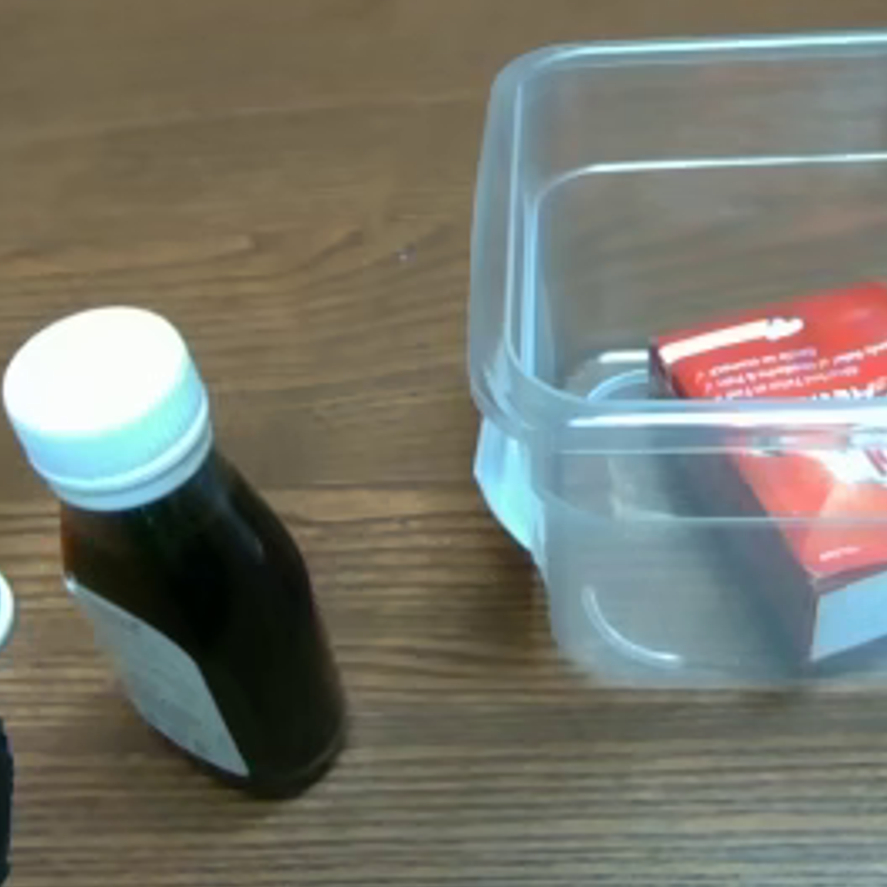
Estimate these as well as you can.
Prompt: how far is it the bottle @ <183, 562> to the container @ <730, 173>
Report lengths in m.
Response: About 0.171 m.

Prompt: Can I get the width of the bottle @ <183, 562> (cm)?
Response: About 3.8 cm.

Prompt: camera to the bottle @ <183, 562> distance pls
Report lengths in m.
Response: About 0.189 m.

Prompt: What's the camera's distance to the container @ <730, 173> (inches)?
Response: About 11.2 in.

